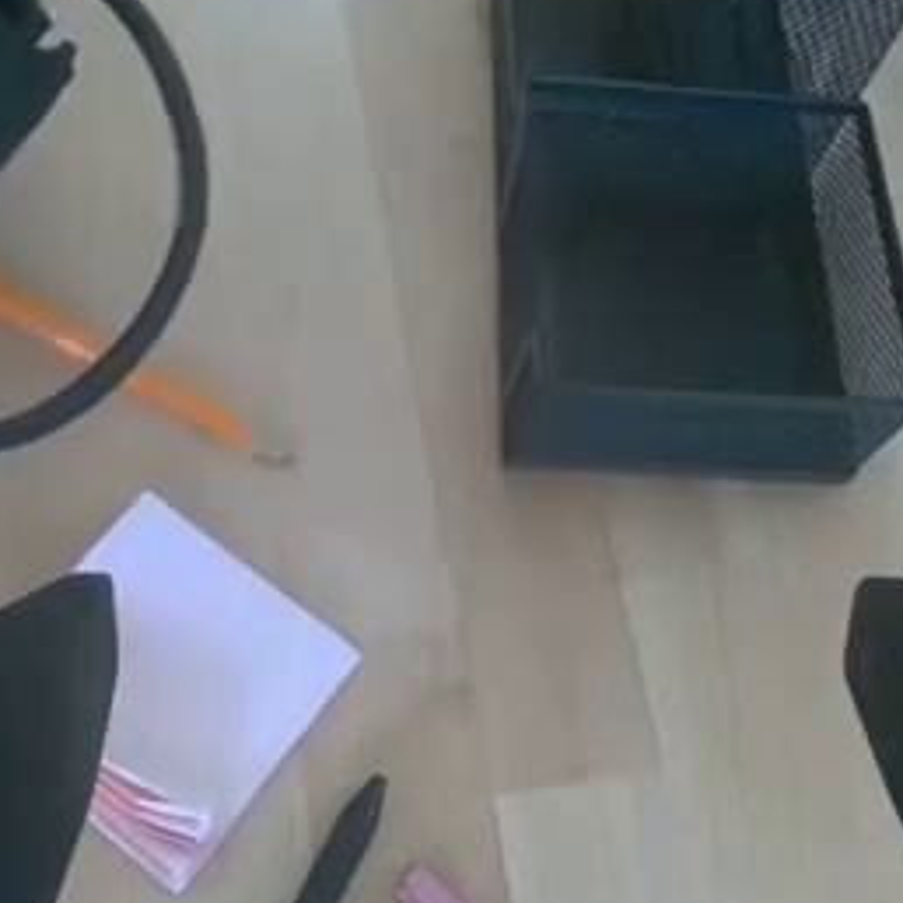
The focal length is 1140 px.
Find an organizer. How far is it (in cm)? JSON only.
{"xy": [715, 225], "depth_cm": 37.3}
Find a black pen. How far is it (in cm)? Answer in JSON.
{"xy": [313, 901], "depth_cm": 27.6}
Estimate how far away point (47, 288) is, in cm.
35.3
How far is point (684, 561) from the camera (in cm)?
32.5
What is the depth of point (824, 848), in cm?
29.2
